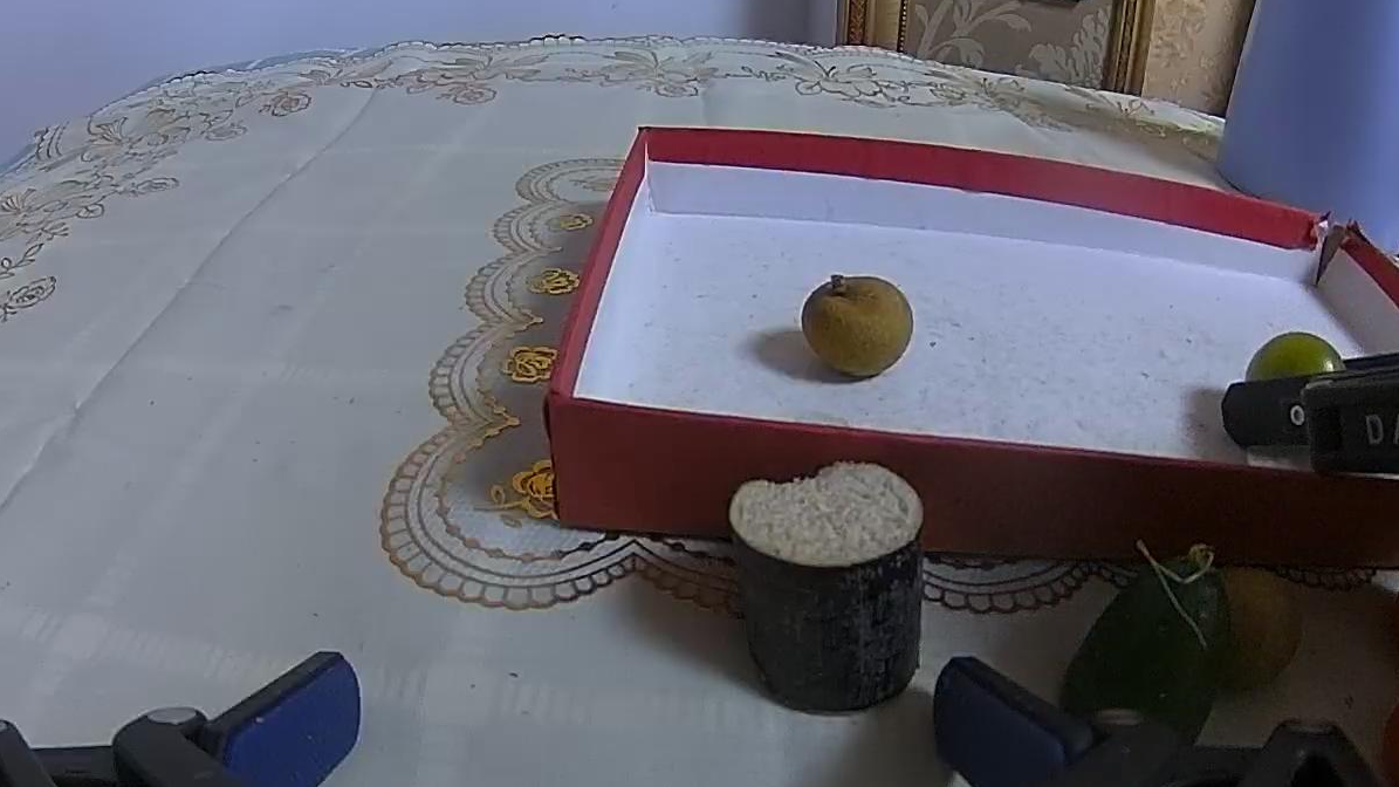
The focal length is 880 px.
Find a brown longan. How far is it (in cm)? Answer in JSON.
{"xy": [855, 326], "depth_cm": 22.1}
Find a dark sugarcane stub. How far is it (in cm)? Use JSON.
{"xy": [825, 593], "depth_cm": 13.8}
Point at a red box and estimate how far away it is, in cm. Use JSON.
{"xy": [905, 159], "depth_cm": 30.7}
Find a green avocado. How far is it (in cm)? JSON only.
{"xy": [1145, 651], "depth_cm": 13.0}
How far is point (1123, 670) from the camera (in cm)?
13.3
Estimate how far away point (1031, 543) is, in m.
0.176
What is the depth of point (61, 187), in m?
0.398
